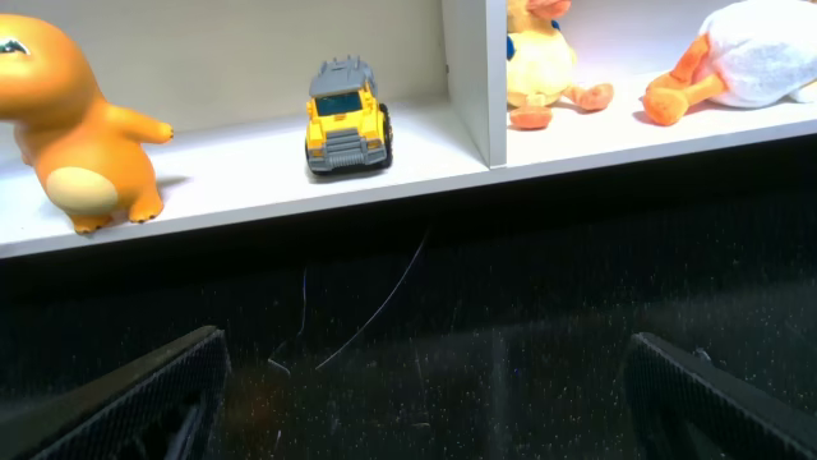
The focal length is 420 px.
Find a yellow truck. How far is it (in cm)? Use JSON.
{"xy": [347, 116], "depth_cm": 29.4}
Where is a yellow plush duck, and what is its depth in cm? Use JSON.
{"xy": [543, 64], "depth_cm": 34.4}
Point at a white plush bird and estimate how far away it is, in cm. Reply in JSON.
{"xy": [753, 58], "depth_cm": 28.3}
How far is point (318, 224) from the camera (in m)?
0.450
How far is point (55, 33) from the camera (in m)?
0.248
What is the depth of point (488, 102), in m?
0.276
